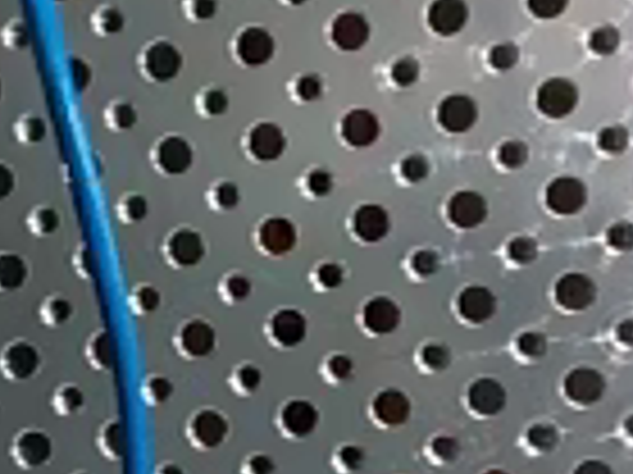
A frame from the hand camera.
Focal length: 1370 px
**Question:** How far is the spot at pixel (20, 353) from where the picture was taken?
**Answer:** 30.4 cm

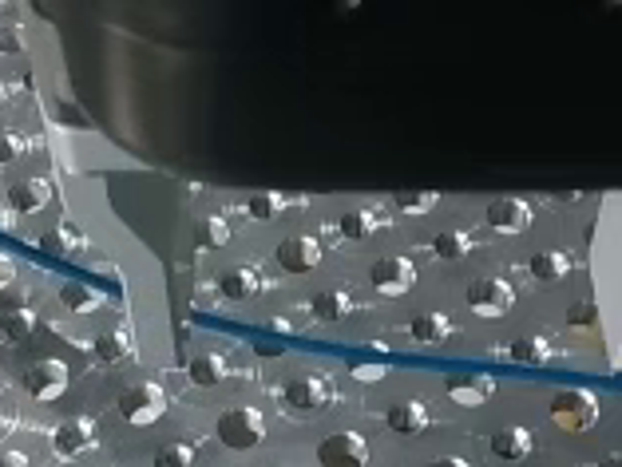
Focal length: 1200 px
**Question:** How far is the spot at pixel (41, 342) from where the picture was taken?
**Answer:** 23.9 cm

